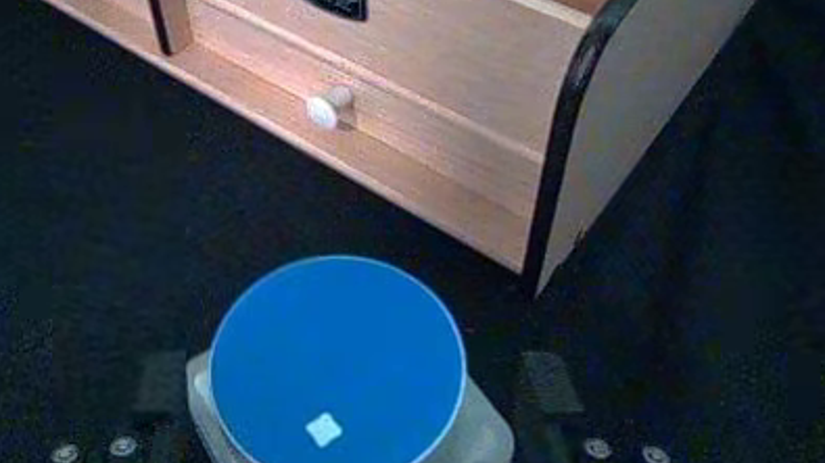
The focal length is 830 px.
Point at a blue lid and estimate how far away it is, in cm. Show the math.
Location: (335, 363)
Endpoints: (211, 372), (464, 372)
Span in the image = 464 - 211 = 253 px
Real span ≈ 5.2 cm
Depth = focal length · real span / span in the image = 830 · 5.2 / 253 = 17.1 cm
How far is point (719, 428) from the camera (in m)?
0.21
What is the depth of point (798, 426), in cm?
20.9
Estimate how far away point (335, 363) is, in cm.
16.9
